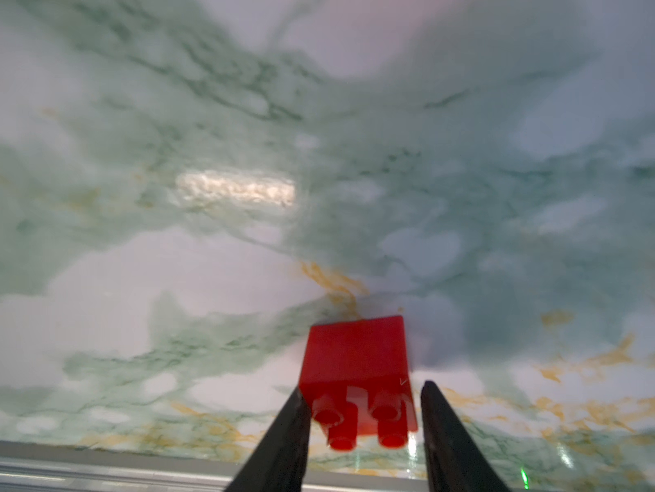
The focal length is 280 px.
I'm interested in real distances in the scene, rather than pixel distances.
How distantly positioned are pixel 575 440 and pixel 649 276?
0.093 metres

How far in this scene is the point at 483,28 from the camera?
0.047 metres

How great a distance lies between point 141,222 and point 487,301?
101 mm

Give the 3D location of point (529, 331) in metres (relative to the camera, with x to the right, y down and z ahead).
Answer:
(0.067, 0.026, 0.085)

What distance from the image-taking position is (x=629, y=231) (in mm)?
63

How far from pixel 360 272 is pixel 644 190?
7.2cm

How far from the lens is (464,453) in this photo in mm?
63

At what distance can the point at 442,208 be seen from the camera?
0.066 metres

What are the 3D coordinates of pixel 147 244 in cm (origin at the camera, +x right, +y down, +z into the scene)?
(-4.9, -0.1, 8.2)

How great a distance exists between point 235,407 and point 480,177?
127 mm

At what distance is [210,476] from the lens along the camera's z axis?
159mm

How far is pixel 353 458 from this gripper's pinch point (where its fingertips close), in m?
0.072

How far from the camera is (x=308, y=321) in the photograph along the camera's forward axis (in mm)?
92

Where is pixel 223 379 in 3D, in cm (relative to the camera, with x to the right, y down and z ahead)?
(-4.0, 4.9, 11.4)

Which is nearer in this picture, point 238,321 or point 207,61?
point 207,61

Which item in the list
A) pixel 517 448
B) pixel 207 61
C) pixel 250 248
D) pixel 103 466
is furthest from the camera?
pixel 103 466

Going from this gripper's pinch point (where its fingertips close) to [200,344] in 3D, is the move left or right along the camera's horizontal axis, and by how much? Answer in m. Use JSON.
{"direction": "left", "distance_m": 0.055}

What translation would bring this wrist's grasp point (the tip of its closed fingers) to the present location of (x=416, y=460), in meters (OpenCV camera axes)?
(0.036, 0.054, 0.044)

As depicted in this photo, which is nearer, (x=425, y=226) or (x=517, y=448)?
(x=425, y=226)

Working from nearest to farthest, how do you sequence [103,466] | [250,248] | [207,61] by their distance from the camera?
[207,61]
[250,248]
[103,466]

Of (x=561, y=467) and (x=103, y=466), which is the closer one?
(x=561, y=467)

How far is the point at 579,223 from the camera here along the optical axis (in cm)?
6.4

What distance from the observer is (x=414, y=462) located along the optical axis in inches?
5.56

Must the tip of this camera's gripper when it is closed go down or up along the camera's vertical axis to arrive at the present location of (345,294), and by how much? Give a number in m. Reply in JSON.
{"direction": "up", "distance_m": 0.035}

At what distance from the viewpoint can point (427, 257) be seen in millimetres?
74

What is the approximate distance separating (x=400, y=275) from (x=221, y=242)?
0.168 feet

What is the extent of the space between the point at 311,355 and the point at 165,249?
50 millimetres
